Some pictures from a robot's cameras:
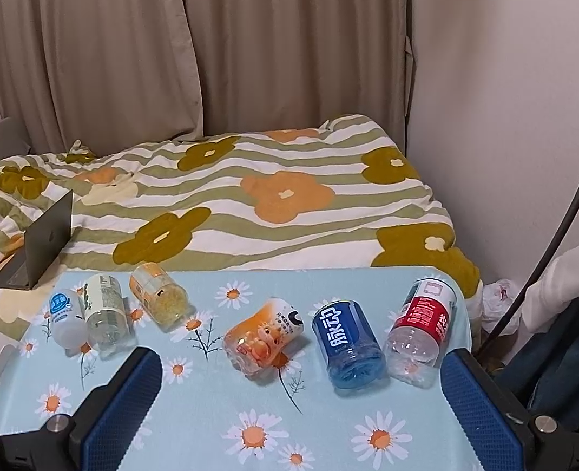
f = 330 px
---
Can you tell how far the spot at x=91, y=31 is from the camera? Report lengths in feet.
3.9 feet
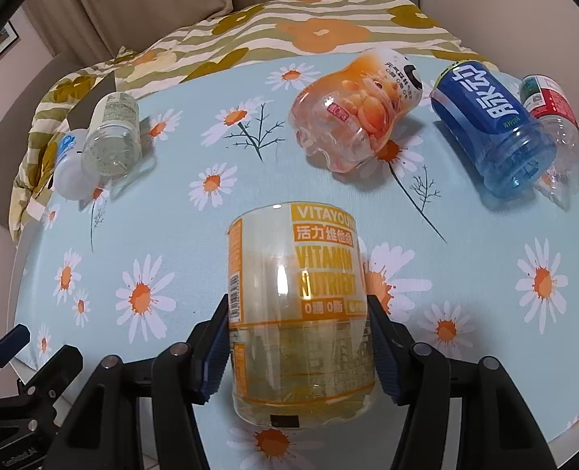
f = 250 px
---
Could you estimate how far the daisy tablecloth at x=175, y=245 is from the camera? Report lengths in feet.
0.5 feet
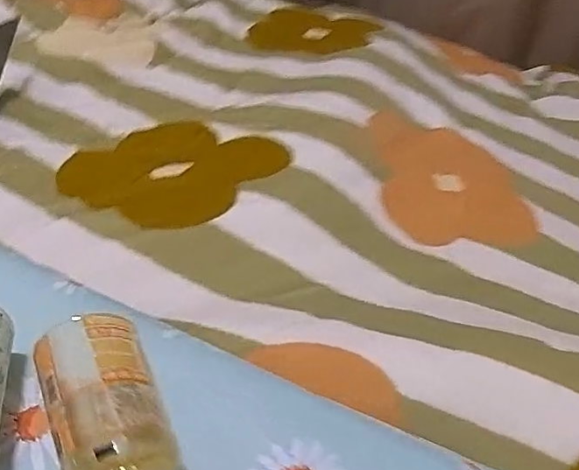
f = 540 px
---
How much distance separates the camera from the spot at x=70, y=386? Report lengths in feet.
0.7 feet
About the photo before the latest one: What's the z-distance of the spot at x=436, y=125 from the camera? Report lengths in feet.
0.5 feet
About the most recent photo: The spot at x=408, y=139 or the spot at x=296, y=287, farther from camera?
the spot at x=408, y=139
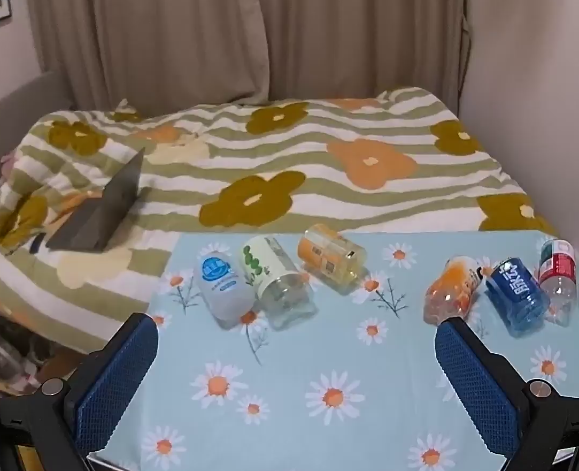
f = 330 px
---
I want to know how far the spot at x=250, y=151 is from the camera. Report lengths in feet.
3.7 feet
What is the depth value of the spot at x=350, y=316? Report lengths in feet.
1.4 feet
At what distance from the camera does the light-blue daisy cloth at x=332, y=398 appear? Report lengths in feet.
1.1 feet
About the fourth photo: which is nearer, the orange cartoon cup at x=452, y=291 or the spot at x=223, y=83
the orange cartoon cup at x=452, y=291
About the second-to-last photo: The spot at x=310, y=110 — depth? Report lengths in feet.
2.6 feet
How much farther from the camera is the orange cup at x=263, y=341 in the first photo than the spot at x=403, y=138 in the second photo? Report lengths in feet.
0.6 feet
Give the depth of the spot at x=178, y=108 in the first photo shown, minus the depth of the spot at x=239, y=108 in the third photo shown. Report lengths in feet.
2.0 feet
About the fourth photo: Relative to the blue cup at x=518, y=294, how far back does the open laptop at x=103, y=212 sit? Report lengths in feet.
1.3 feet
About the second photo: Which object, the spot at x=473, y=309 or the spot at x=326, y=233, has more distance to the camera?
the spot at x=473, y=309
